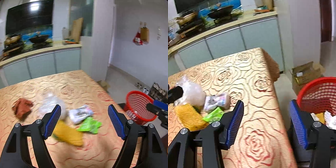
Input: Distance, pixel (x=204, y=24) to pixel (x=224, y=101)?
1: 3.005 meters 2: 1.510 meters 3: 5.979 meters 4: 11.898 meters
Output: 2
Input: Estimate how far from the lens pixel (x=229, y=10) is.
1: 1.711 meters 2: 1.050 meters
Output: 2
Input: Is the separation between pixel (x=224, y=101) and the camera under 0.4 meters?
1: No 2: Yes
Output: 2
